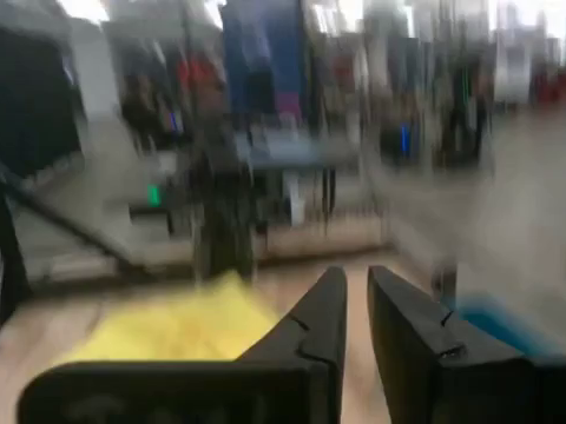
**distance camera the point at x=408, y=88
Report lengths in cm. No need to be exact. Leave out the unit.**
405

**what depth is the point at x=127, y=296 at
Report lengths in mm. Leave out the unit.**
737

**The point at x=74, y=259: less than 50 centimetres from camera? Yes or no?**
no

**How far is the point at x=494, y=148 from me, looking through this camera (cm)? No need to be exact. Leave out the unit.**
421

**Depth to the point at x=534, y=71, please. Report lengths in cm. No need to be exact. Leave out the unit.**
393

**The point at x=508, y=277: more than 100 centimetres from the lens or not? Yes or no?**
yes

